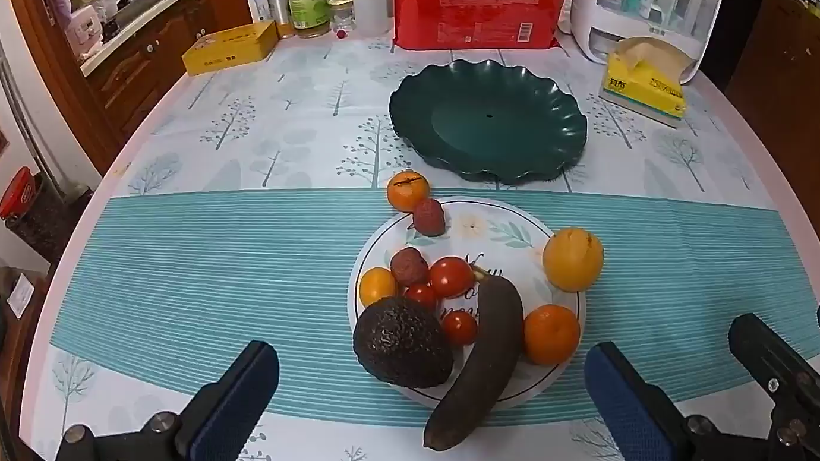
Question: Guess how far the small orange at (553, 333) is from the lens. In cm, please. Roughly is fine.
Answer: 24

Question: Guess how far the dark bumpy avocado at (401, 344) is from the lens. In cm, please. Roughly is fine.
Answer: 22

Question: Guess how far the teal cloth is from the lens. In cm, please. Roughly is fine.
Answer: 31

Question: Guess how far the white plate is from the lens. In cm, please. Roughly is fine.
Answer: 34

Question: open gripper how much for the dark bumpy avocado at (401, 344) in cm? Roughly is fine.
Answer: 7

